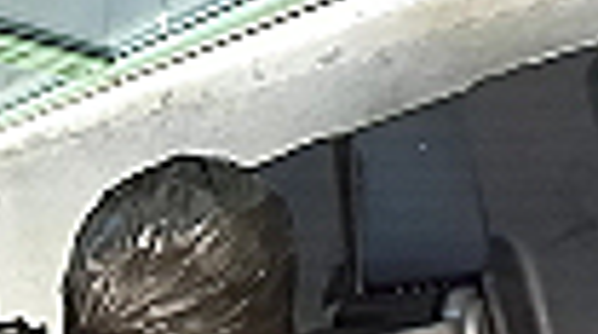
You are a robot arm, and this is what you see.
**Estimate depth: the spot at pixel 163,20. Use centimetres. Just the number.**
142.0

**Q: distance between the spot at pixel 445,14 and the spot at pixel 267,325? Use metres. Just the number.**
0.694

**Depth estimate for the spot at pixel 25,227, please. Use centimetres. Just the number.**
203.9

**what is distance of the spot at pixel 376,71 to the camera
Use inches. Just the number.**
41.3

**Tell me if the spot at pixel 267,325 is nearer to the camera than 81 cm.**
yes

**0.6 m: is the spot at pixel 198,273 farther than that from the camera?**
no

